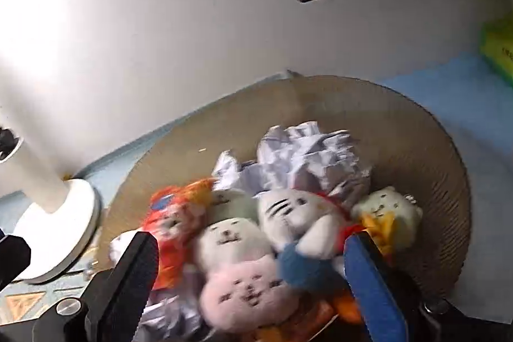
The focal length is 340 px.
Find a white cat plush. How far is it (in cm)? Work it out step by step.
Pixel: (231, 240)
Edges: (195, 254), (262, 232)
Size in pixels = sqrt((262 - 195)**2 + (254 - 232)**2) = 71 px
Real size ~ 4.1 cm
Distance = focal length * real size / size in pixels = 340 * 4.1 / 71 = 19.6 cm
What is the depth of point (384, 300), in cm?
7.8
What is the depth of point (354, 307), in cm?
16.6
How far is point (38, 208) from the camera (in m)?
0.406
